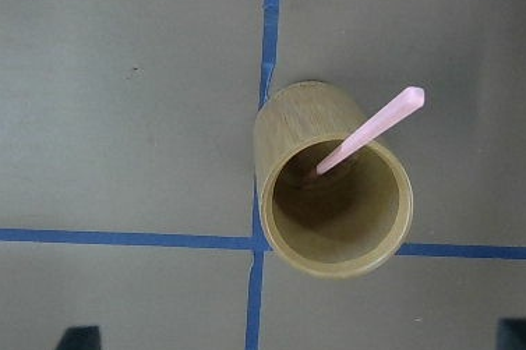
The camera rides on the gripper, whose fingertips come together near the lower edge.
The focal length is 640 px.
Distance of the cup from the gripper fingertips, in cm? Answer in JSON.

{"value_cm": 24.1}

